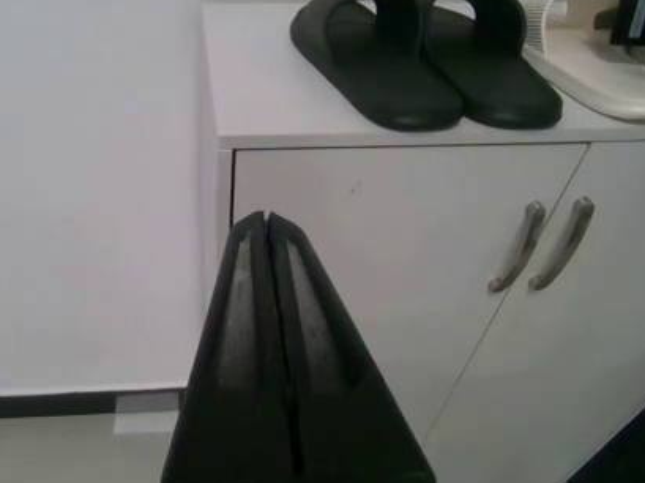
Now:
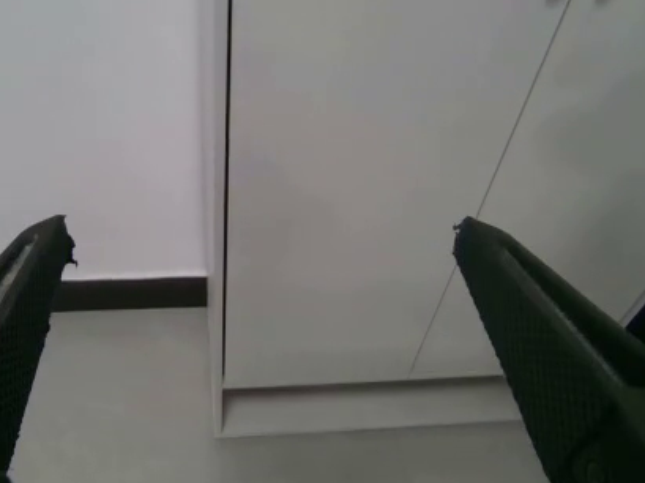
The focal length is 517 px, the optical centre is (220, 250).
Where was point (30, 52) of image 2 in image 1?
[47, 229]
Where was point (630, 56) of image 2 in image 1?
[556, 322]
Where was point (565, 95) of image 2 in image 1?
[505, 345]
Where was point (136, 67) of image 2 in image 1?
[142, 238]
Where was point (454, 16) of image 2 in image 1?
[413, 309]
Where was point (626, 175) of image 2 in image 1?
[558, 384]
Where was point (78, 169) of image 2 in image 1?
[88, 311]
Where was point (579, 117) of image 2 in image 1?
[517, 355]
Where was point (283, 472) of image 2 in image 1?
out of view
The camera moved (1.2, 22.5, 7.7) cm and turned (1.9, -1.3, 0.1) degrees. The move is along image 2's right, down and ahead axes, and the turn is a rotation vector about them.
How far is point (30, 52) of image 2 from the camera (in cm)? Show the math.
In image 1: (47, 229)
Lens distortion: small
Without the rotation = (47, 229) rotated by (-1.9, 1.3, -0.1) degrees = (60, 247)
Shift in y = 247 - 52 = 195 px
Pixels from centre = 247 - 250 = -3 px
Depth = (focal length * move down - pixels from centre * move ahead) / shift = (517 * 22.5 - (-3) * 7.7) / 195 = (11632.5 - (-23.1)) / 195 = 11655.6 / 195 = 59.8 cm
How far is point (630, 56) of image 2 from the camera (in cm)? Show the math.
In image 1: (556, 322)
Lens distortion: too large to triangulate
Estimated depth ~ 37.8 cm
